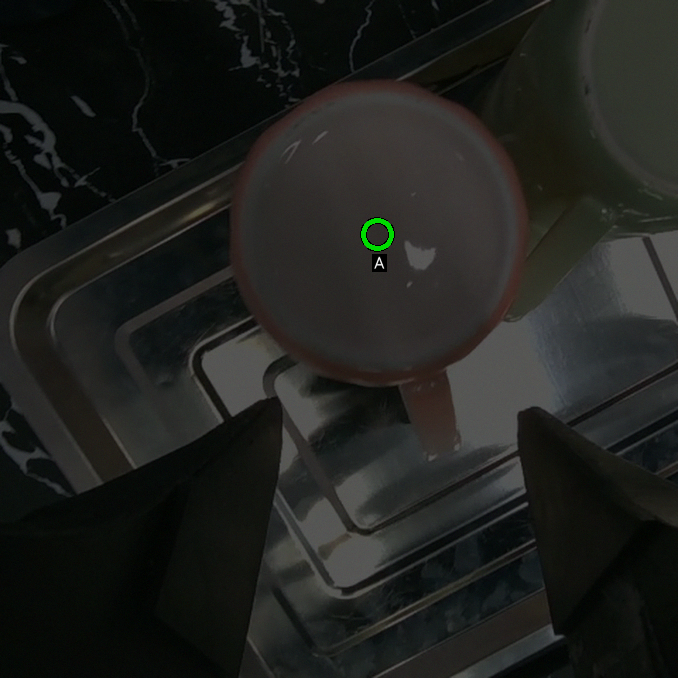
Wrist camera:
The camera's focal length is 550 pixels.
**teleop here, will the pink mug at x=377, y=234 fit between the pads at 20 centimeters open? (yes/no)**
Yes.

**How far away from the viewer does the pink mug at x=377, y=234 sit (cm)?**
About 13.9 centimeters.

